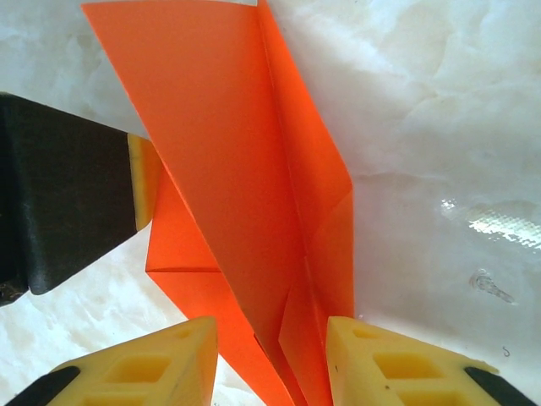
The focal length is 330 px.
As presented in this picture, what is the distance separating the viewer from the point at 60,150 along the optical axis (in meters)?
0.09

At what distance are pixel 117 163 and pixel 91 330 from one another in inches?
4.58

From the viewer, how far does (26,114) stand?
0.08 meters

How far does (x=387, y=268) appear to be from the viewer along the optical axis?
0.410ft

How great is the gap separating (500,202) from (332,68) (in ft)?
0.25

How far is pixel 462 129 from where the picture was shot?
0.11 meters

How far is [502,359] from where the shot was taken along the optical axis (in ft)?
0.37

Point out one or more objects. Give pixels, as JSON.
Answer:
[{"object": "folded paper", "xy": [245, 169]}]

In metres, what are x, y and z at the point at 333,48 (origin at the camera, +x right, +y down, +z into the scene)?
(0.024, -0.061, 0.127)

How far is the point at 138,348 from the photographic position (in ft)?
0.23

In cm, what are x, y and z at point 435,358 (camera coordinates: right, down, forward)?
(3.3, 3.1, 6.7)

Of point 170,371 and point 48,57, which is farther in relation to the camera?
point 48,57

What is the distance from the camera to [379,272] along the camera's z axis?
12.6 cm

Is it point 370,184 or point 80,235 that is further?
point 370,184

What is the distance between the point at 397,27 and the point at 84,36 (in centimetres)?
14.9

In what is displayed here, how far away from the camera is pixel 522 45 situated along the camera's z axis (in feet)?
0.35

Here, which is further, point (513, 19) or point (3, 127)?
point (513, 19)
